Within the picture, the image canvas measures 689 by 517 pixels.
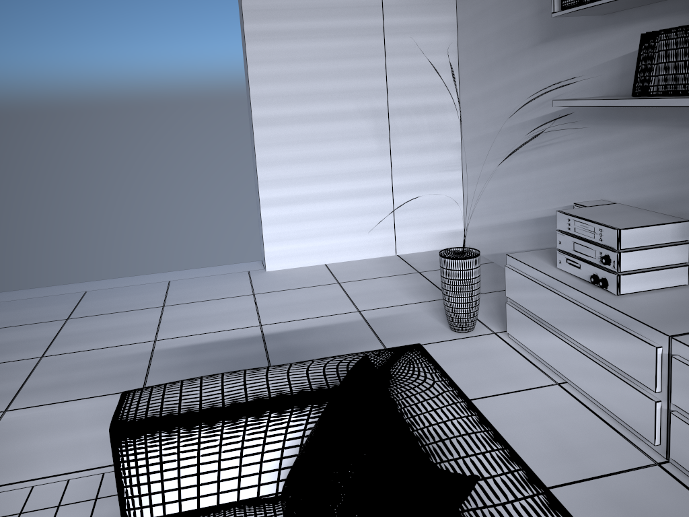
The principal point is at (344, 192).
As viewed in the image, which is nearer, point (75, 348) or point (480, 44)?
point (75, 348)

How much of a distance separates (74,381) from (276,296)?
1.41 metres

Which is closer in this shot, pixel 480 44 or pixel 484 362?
pixel 484 362

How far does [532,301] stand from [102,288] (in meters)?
3.22

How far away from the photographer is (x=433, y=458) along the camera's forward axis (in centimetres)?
124

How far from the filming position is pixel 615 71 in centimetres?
293

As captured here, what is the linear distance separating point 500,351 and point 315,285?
63.2 inches

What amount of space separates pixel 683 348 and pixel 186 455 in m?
1.56

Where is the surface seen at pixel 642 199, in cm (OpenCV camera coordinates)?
(142, 3, 282)

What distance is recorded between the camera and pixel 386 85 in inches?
183

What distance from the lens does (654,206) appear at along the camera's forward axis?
9.03 ft

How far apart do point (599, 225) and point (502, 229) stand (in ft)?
6.14

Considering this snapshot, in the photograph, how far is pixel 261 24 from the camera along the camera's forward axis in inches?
172

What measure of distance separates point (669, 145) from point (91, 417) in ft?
9.22

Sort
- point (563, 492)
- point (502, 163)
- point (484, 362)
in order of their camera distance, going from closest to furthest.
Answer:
point (563, 492) → point (484, 362) → point (502, 163)

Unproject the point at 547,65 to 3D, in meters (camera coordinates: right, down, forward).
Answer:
(1.20, -0.75, 3.51)

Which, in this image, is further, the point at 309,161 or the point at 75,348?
the point at 309,161

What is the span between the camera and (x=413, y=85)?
184 inches

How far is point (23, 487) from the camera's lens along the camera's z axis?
2128mm

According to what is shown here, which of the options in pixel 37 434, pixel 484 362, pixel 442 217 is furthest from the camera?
pixel 442 217

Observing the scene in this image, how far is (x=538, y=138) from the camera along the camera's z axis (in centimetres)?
368

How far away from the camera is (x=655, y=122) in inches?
106

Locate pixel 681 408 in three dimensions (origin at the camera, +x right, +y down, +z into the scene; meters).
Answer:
(1.09, 0.70, 1.91)
